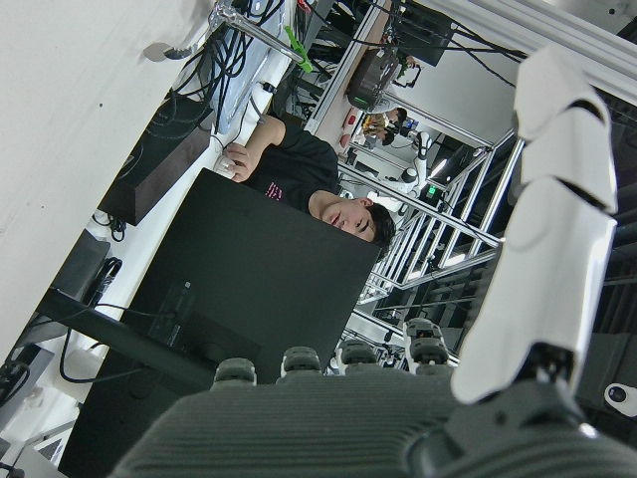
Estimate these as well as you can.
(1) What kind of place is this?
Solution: It looks like an indoor robotics lab or workshop with desks, cables and metal frames.
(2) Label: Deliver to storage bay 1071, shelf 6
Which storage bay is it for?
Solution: Storage bay 1071
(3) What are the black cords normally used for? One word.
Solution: Wiring
(4) Tell me the distance from the camera to pixel (x=263, y=140). Answer in cm.
Solution: 129.8cm.
(5) How far does the camera sit from the person located at (x=338, y=199) in cm?
Solution: 135.2cm.
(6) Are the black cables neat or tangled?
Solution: The black cables are loosely bunched and tangled.
(7) Checking: how far is the person located at (x=338, y=199) from pixel (x=547, y=85) in cm?
Solution: 125.4cm.
(8) Give the depth of pixel (x=315, y=427) relative to the camera. Answer in cm.
Solution: 9.7cm.
